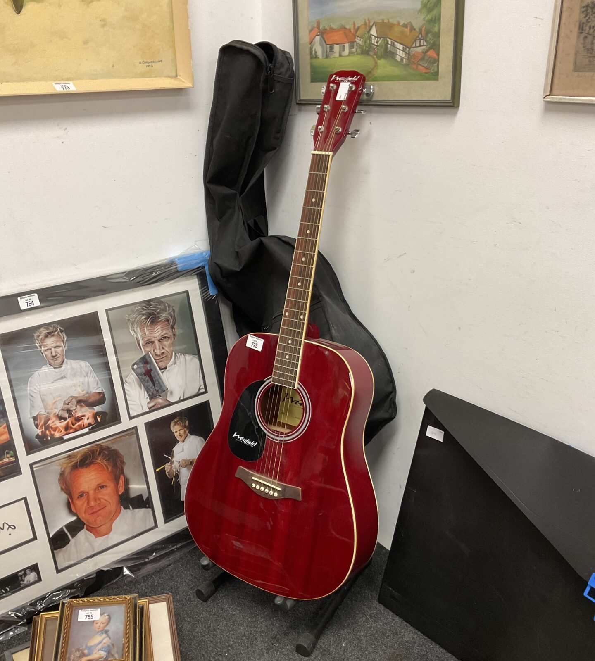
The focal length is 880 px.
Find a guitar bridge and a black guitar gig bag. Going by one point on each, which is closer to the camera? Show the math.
Guitar bridge: pixel (267, 485), depth ~ 175.3 cm
Black guitar gig bag: pixel (246, 213), depth ~ 199.6 cm
Depths: 175.3 < 199.6
Answer: guitar bridge
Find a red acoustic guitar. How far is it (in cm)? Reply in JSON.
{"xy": [291, 428], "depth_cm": 177.9}
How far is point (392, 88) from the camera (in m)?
1.717
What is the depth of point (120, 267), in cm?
193.1
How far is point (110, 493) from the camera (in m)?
1.913
